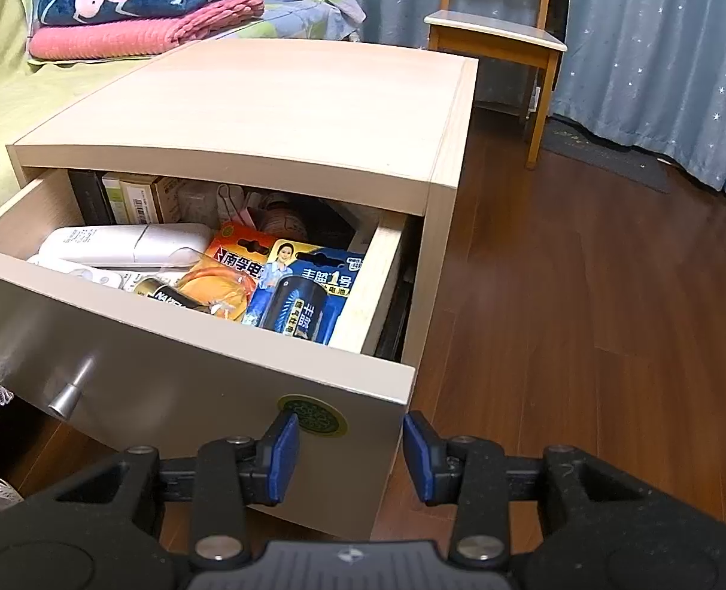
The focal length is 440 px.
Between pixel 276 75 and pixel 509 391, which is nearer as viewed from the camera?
pixel 276 75

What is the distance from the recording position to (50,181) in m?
0.331

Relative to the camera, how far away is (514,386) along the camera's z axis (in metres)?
0.715

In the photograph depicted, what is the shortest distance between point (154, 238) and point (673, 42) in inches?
72.12

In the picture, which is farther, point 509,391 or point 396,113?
point 509,391

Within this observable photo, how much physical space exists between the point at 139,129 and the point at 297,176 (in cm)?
14.7

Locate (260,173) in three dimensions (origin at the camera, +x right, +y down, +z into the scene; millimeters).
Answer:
(-63, -76, 263)

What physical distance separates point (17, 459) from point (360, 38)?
5.434 feet

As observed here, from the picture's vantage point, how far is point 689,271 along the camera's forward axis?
3.206 ft

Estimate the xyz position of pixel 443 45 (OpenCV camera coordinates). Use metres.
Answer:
(0.234, -0.715, 1.112)

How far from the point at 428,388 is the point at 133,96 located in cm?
59.5

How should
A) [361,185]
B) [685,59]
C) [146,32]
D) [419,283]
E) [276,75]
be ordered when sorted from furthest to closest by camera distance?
[685,59] → [146,32] → [276,75] → [419,283] → [361,185]

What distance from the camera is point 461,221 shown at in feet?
3.481

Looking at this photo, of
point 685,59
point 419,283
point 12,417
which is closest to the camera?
point 419,283

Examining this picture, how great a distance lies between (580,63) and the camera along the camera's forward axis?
4.522ft

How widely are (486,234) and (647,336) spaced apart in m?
0.449

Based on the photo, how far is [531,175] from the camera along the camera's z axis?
1269 mm

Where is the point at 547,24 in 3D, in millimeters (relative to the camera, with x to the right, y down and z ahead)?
(675, -977, 1282)

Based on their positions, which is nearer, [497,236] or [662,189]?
[497,236]

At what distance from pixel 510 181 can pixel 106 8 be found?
1171mm

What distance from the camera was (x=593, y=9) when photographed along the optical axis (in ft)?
4.008

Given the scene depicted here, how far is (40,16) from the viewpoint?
730 mm

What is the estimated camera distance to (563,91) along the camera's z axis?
4.827 feet
